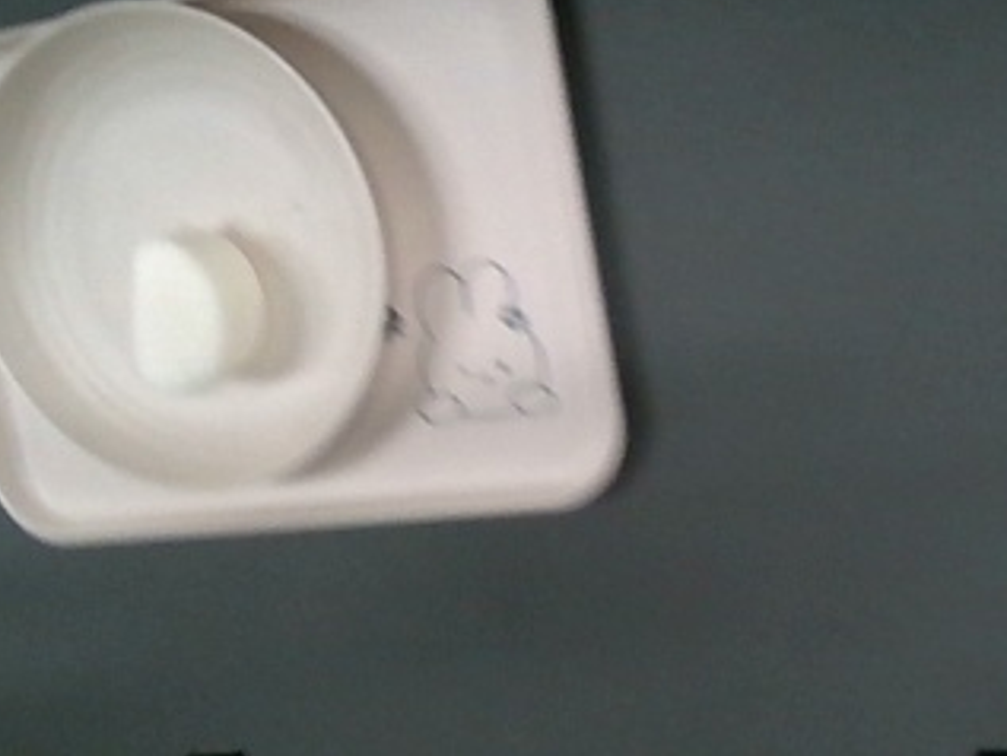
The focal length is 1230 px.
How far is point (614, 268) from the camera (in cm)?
46.3
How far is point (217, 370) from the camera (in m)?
0.478
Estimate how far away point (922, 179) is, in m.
0.428
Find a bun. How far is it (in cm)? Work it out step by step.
Pixel: (192, 309)
Opposite edges: (198, 236), (198, 392)
Apparent size = 392 - 236 = 156 px
True size ≈ 6.2 cm
Depth = focal length * true size / apparent size = 1230 * 6.2 / 156 = 48.9 cm
